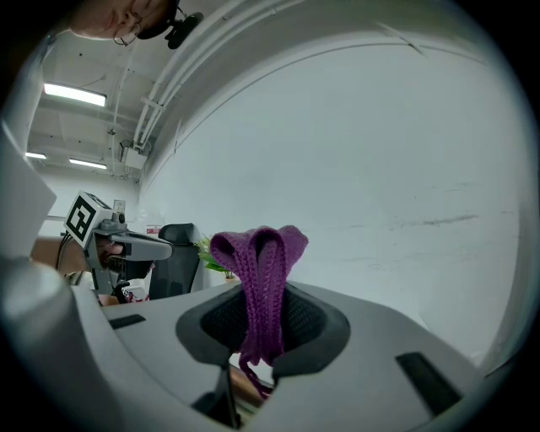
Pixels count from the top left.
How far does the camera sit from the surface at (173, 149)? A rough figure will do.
Maybe 140 cm.
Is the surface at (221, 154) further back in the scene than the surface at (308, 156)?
Yep.
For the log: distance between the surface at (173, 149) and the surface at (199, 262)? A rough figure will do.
Just about 163 cm.
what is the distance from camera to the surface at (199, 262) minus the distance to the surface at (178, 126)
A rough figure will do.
Looks like -70 cm.
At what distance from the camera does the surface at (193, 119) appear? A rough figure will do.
121 cm from the camera.
